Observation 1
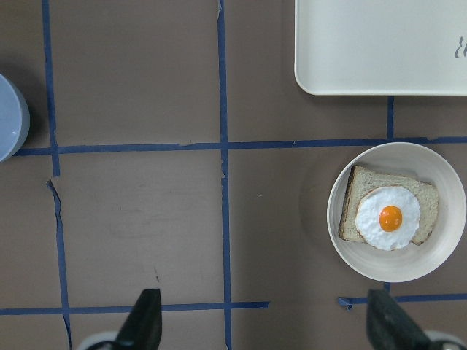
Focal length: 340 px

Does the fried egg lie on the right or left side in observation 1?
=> right
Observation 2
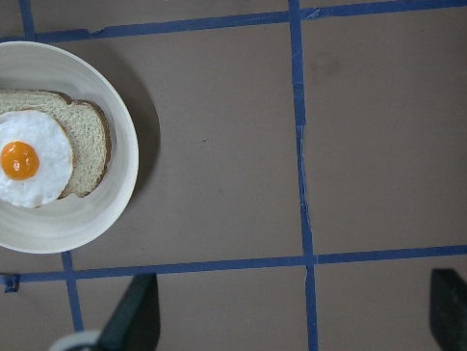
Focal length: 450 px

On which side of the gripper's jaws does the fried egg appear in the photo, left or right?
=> left
